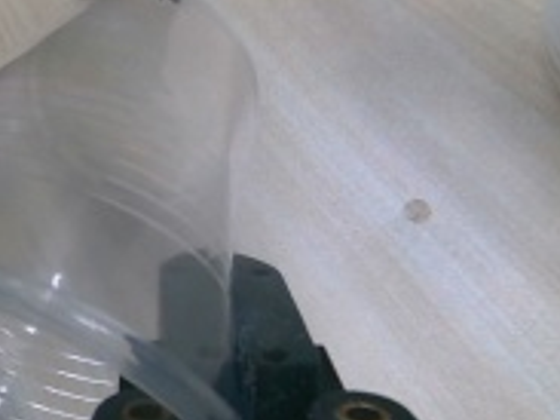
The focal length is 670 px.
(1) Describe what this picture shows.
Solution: A clear, curved plastic object partly covers a black gripper part above a pale wood-look surface with a small round spot on it.
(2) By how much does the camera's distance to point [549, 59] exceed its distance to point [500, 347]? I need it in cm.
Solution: My estimate is 3.0cm.
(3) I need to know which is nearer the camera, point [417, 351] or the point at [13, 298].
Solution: The point at [13, 298] is the nearer one.
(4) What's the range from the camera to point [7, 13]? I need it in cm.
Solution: 26.1cm from the camera.
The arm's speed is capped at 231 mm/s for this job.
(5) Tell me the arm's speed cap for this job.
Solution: 231 mm/s
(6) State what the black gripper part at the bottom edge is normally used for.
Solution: It is normally used for grasping and holding objects.
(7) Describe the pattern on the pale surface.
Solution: It has a faint, streaky wood-like grain running diagonally.
